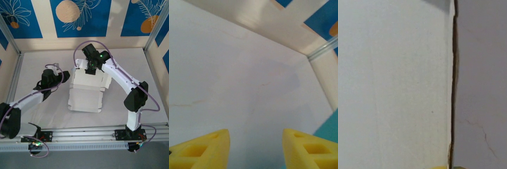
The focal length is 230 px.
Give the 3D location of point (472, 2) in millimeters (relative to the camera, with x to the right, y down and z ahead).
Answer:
(67, -110, 314)

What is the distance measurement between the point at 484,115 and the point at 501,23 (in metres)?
0.136

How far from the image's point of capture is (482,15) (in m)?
0.321

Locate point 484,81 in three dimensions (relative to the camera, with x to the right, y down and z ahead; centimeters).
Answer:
(9.0, -0.5, 33.4)

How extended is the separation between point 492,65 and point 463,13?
0.085 metres

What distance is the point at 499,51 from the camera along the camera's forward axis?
336 millimetres

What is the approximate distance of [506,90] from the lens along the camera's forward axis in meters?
0.348

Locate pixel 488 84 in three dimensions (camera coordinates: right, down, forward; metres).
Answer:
(0.098, 0.000, 0.337)

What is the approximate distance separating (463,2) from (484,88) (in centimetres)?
12.3

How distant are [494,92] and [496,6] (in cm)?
12.3

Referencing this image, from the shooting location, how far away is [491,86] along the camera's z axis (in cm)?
33.9

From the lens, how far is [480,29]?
1.056 feet

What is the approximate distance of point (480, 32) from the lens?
0.322m

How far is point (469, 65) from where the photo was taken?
323mm

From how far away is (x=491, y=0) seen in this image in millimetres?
323

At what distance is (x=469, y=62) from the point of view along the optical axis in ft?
1.058
